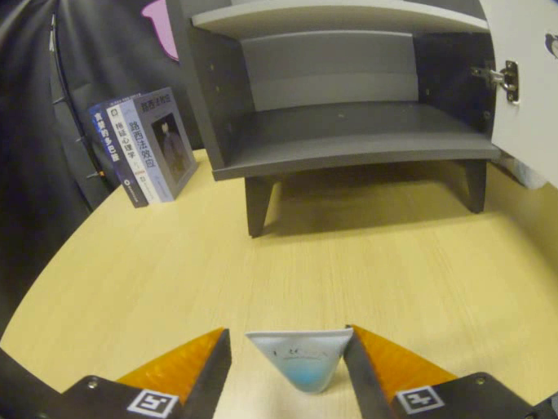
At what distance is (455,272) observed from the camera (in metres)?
0.238

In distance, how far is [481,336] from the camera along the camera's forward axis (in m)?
0.164

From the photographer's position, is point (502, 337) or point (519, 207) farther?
point (519, 207)

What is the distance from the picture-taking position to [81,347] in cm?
21.8

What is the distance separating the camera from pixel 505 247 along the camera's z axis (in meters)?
0.246

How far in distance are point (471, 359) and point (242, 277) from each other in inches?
10.20

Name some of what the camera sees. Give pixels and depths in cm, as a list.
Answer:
- cabinet (332, 57): 42.1 cm
- books (146, 145): 41.9 cm

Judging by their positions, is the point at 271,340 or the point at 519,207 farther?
the point at 519,207

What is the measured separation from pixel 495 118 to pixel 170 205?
541mm

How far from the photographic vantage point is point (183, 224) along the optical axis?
41.6 cm

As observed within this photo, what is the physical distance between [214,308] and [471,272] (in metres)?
0.286

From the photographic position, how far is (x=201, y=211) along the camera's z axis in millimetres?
443

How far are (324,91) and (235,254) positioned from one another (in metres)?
0.380

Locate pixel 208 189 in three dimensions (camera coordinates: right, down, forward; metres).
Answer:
(-0.138, -0.047, 0.512)

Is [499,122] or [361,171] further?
[361,171]

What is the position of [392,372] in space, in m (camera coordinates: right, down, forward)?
(0.047, 0.075, 0.083)

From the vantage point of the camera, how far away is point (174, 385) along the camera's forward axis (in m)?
0.076

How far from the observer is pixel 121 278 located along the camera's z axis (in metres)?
0.322
